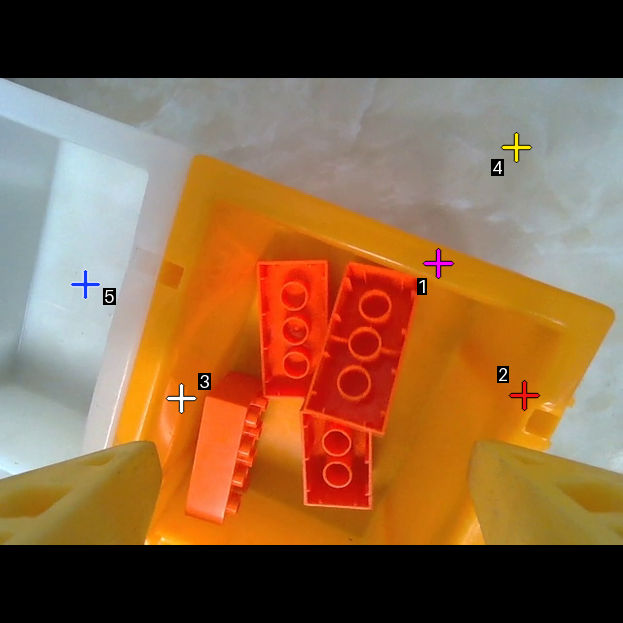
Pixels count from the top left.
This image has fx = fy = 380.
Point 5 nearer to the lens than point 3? No.
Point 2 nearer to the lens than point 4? Yes.
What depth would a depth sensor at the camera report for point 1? About 10.1 cm.
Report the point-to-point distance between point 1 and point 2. About 4.6 cm.
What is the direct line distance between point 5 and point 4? About 21.9 cm.
